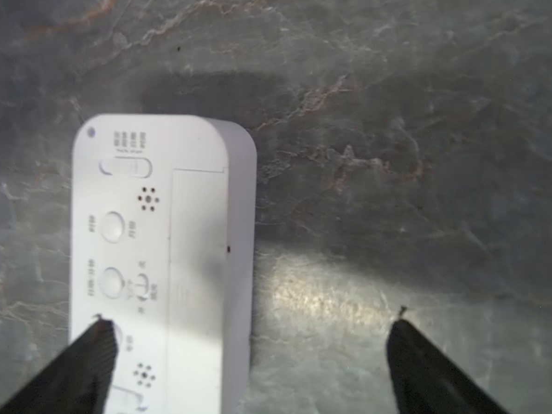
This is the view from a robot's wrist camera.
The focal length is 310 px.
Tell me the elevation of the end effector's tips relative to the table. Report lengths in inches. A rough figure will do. 3
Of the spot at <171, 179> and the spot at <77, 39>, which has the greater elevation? spot at <171, 179>
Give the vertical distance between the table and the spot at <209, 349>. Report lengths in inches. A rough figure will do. 2
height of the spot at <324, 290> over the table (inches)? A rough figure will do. 0
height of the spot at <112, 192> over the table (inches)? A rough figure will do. 2
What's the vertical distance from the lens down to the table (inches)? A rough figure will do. 6
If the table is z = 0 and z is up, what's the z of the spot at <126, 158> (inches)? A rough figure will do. 2
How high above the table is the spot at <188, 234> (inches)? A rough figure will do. 2
